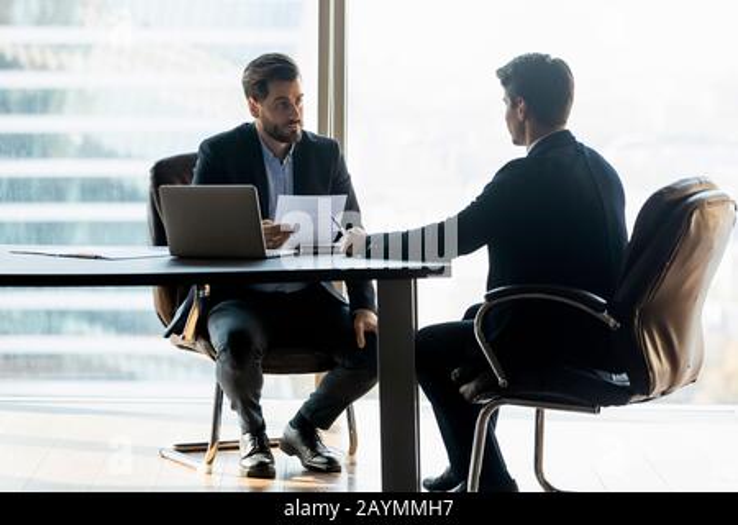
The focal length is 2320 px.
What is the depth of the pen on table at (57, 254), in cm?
590.3
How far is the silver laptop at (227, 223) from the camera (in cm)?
576.5
